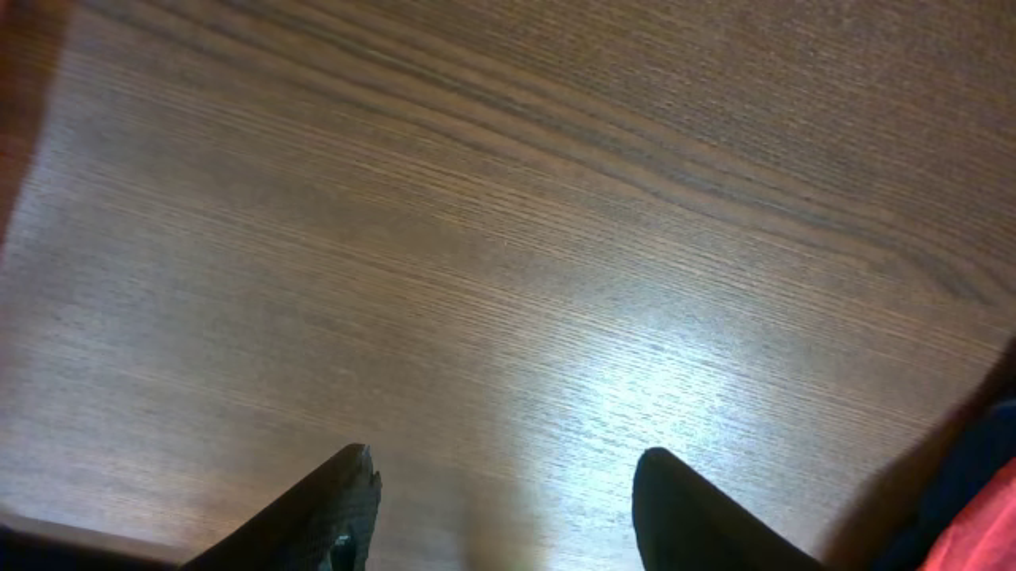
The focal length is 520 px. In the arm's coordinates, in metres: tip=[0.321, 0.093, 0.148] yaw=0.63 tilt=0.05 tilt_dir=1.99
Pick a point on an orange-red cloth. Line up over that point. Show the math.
Orange-red cloth: pixel (975, 546)
Where the gripper would land: (502, 232)
Error right in the image ~ 0.250 m
Error up in the image ~ -0.161 m
Image right, in the arm's axes = (cos(yaw), sin(yaw)) = (cos(0.63), sin(0.63)) = (0.808, 0.589)
Image up, in the arm's axes = (-sin(yaw), cos(yaw)) = (-0.589, 0.808)
Move = error right * image right + error up * image up = 0.250 * (0.808, 0.589) + (-0.161) * (-0.589, 0.808) = (0.297, 0.017) m
New position = tip + move = (0.321, 0.093) + (0.297, 0.017) = (0.618, 0.110) m
Length of the move = sqrt(0.297**2 + 0.017**2) = 0.297 m
Lined up before moving (within 0.02 m)? 0.297 >= 0.02, so no
